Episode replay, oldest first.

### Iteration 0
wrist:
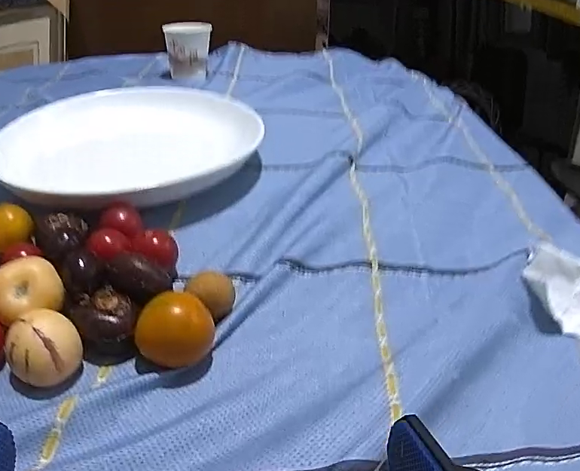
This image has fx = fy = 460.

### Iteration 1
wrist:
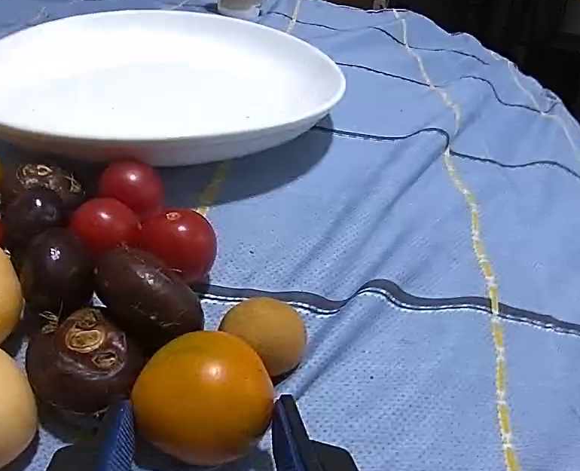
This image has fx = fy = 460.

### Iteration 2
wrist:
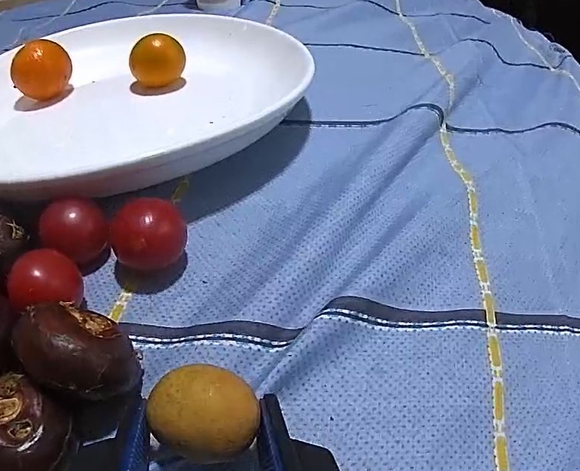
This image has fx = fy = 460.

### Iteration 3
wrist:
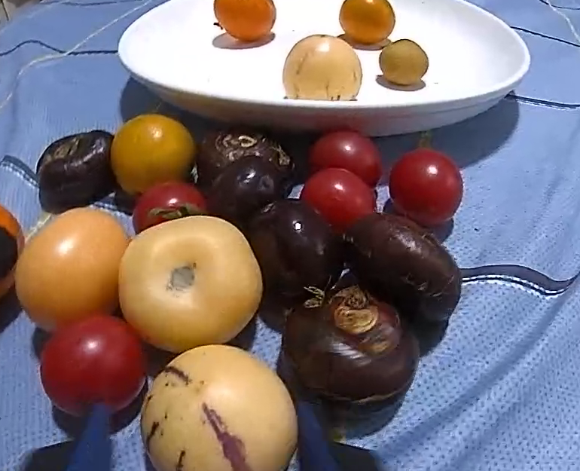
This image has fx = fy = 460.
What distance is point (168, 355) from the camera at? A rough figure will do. ~139 mm
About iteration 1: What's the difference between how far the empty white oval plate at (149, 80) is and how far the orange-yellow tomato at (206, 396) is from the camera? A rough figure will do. ~207 mm
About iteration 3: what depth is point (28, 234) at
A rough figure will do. ~189 mm
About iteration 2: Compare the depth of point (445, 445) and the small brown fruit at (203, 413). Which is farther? point (445, 445)
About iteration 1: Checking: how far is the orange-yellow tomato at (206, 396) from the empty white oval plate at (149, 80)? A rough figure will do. ~269 mm
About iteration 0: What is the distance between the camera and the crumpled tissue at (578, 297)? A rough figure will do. ~275 mm
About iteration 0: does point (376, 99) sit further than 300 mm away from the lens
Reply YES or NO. YES
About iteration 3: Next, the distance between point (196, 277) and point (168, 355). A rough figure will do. ~31 mm
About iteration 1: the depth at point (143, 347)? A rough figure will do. ~131 mm
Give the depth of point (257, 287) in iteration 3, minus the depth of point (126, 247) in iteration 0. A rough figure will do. -137 mm
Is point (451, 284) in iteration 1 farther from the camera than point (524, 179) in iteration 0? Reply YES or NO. NO
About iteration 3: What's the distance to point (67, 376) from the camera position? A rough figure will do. ~110 mm
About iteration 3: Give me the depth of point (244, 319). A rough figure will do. ~131 mm
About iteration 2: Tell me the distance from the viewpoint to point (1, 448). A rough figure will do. ~97 mm
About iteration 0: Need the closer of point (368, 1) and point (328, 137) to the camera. point (328, 137)
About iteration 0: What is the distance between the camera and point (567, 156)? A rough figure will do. ~1596 mm
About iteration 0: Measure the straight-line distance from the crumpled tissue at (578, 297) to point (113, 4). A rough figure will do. ~1526 mm
